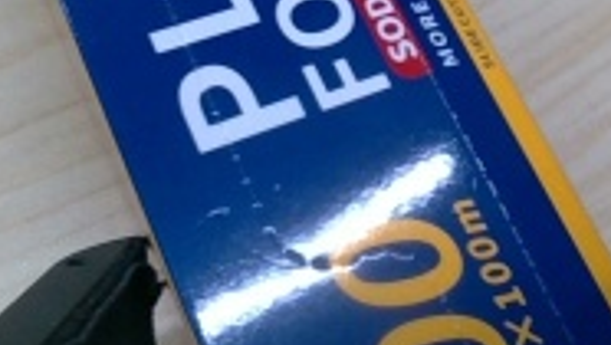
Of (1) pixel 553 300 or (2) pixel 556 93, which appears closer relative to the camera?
(1) pixel 553 300

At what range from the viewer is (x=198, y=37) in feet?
0.32

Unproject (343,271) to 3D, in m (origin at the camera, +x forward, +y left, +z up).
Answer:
(0.099, -0.005, -0.014)

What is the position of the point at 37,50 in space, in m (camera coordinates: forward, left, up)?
(0.145, 0.052, 0.024)

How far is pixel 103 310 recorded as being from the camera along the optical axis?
0.261 feet

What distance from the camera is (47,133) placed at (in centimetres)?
13.9

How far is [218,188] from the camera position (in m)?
0.09

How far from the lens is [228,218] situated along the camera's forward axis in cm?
8.9

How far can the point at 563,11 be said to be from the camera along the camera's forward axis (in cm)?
16.9

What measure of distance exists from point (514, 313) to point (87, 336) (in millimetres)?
54

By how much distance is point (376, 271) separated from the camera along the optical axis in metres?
0.10

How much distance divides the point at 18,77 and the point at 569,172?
0.375ft

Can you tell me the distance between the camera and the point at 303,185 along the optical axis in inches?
4.10

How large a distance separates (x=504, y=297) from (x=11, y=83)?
101 millimetres

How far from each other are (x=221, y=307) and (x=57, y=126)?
0.07 m

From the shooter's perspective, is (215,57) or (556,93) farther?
(556,93)
